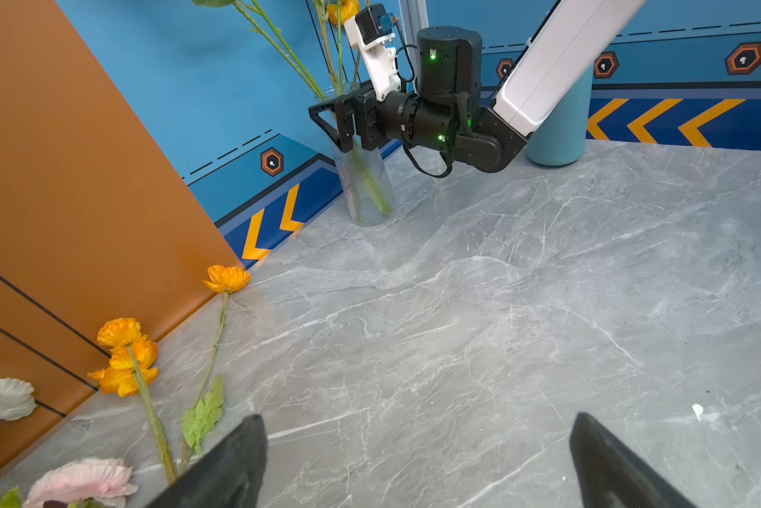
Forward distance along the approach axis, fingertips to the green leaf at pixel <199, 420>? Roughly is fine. approx. 16 centimeters
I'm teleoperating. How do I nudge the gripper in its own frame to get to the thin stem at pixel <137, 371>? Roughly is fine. left: 33 centimeters, down: 19 centimeters and forward: 21 centimeters
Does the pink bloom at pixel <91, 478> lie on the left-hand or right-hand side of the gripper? left
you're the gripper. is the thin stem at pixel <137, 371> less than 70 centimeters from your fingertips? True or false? true
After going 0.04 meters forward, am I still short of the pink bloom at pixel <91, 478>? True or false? true
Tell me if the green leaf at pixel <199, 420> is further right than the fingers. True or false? false
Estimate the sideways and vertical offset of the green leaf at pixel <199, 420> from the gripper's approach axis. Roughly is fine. left: 23 centimeters and down: 21 centimeters
